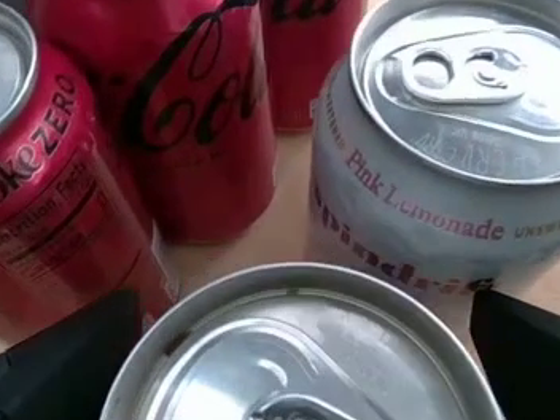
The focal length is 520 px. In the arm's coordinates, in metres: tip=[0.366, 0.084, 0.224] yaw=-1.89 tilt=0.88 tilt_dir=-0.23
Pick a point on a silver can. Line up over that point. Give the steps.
Silver can: pixel (301, 393)
Spot straight below the gripper: (320, 306)
Error right in the picture: about -0.004 m
Error up in the picture: about -0.023 m
Picture right, in the arm's axes = (cos(yaw), sin(yaw)) = (cos(-1.89), sin(-1.89)) = (-0.314, -0.949)
Picture up, in the arm's axes = (-sin(yaw), cos(yaw)) = (0.949, -0.314)
Move = error right * picture right + error up * picture up = -0.004 * (-0.314, -0.949) + (-0.023) * (0.949, -0.314) = (-0.021, 0.011) m
Goal = tip + move = (0.366, 0.084) + (-0.021, 0.011) = (0.345, 0.095) m
Distance to move = sqrt((-0.021)^2 + 0.011^2) = 0.024 m
Lined up already (within 0.02 m)? 0.024 >= 0.02, so no
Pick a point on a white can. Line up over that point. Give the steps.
White can: pixel (481, 99)
Spot straight below the gripper: (320, 306)
Error right in the picture: about 0.031 m
Error up in the picture: about 0.030 m
Picture right, in the arm's axes = (cos(yaw), sin(yaw)) = (cos(-1.89), sin(-1.89)) = (-0.314, -0.949)
Picture up, in the arm's axes = (-sin(yaw), cos(yaw)) = (0.949, -0.314)
Move = error right * picture right + error up * picture up = 0.031 * (-0.314, -0.949) + 0.030 * (0.949, -0.314) = (0.019, -0.039) m
Goal = tip + move = (0.366, 0.084) + (0.019, -0.039) = (0.385, 0.045) m
Distance to move = sqrt(0.019^2 + (-0.039)^2) = 0.043 m
Lined up already (within 0.02 m)? 0.043 >= 0.02, so no
